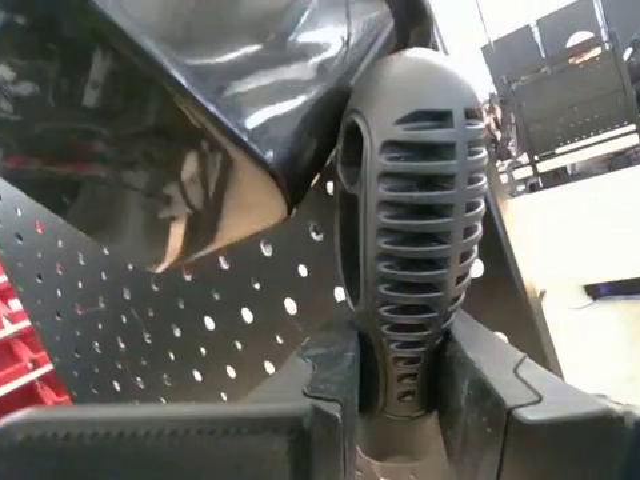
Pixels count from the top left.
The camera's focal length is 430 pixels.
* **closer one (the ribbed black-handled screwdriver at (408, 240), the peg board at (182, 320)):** the ribbed black-handled screwdriver
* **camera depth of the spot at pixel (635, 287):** 2.045 m
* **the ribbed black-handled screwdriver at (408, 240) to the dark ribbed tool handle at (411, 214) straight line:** 0.005 m
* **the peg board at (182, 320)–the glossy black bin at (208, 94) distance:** 0.154 m
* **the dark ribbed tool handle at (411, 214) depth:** 0.072 m
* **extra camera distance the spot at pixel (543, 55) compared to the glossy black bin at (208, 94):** 1.816 m
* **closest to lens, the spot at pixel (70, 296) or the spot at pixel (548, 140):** the spot at pixel (70, 296)
